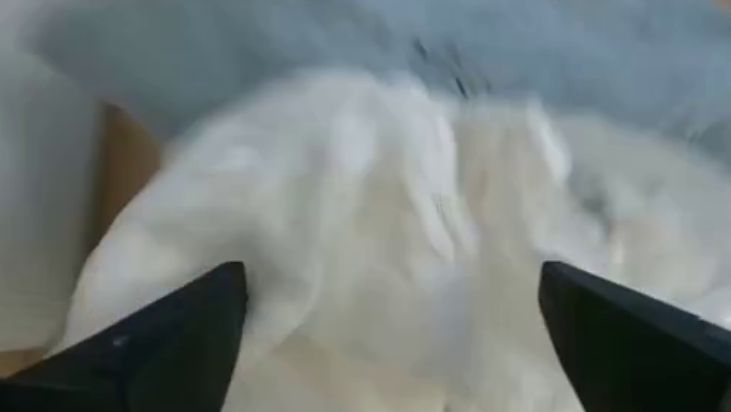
What's the z-distance of the point at [165, 303] from the camera? Tell me briefly. -> Close to 3.2 inches.
Camera-wise, the point at [612, 327] or the point at [284, 308], which is closer? Tell me briefly. -> The point at [612, 327] is closer to the camera.
Which lies at the greater depth: the point at [128, 175] or the point at [283, 21]? Tell me briefly. -> I'd go with the point at [128, 175].
Calculate the distance from the point at [605, 249] to the point at [128, 175]. Tell me briefly. -> Roughly 11.1 inches in a straight line.
Measure the point at [284, 308] to the point at [612, 327], straight line. Tell me briefly. -> Straight line: 2.9 inches.
Is the point at [283, 136] nearer than 9 inches to the camera or not? (yes/no) -> Yes
